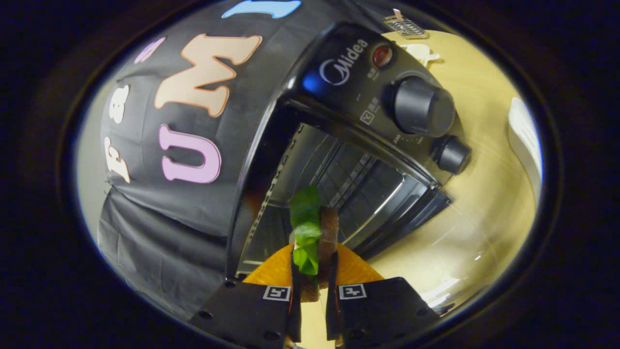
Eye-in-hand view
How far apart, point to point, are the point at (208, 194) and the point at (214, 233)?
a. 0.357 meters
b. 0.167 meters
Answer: a
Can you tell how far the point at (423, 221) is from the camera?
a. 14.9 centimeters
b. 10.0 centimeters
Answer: a
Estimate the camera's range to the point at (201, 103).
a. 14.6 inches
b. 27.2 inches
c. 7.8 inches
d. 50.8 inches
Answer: a
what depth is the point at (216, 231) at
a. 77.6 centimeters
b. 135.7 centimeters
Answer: a
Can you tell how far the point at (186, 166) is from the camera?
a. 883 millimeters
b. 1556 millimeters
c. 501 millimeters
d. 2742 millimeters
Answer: c
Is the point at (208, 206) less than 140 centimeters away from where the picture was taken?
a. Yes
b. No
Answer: a
